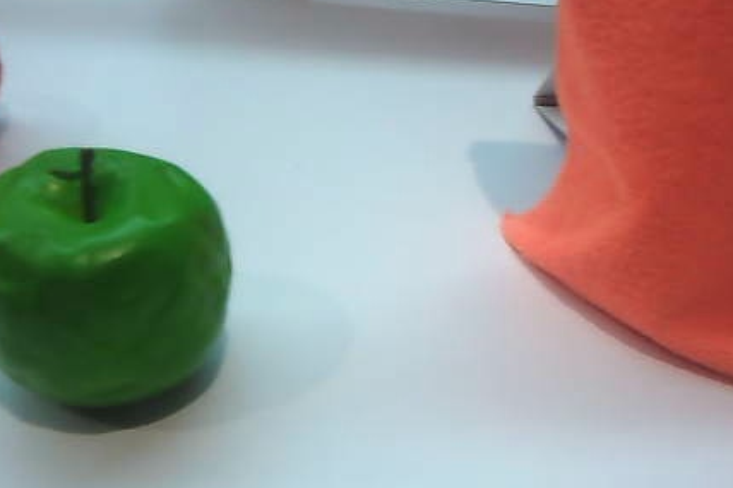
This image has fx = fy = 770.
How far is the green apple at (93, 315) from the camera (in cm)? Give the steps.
Physical size: about 8.1 cm
Opposite edges: (93, 149), (93, 413)
Size in the image = 413 - 149 = 264 px
Depth = focal length * physical size / size in the image = 770 * 8.1 / 264 = 23.6 cm
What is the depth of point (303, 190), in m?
0.38
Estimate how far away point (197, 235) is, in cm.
23.6
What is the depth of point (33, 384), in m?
0.23
